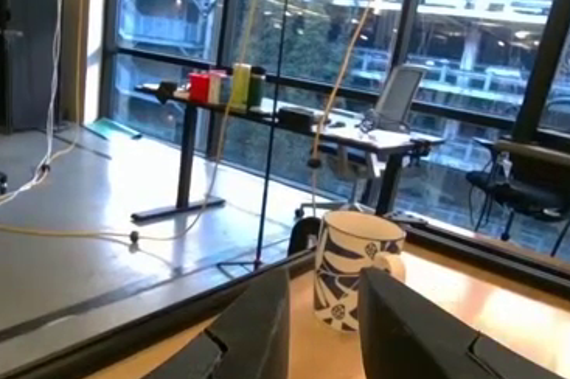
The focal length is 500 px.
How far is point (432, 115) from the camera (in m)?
3.38
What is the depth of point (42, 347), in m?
1.77
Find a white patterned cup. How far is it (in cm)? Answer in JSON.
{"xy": [359, 236], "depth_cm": 48.4}
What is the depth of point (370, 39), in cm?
350.8
